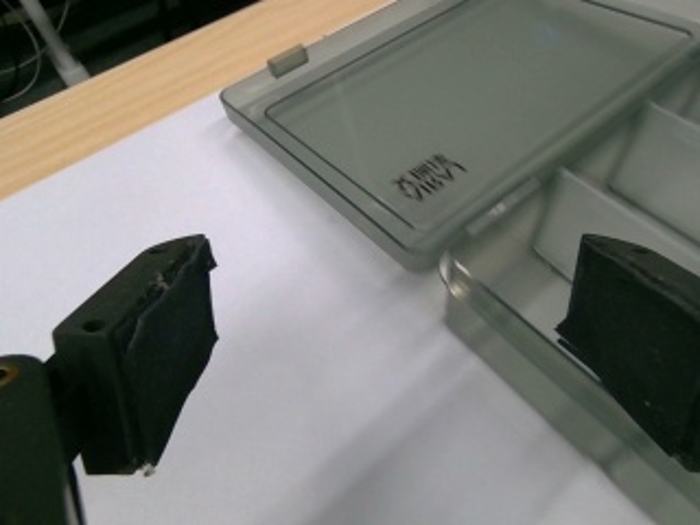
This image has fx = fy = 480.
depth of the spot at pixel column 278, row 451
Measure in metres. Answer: approximately 0.147 metres
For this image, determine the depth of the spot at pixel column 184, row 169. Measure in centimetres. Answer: approximately 22.1 centimetres
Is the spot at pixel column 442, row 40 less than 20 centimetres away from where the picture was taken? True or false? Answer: false
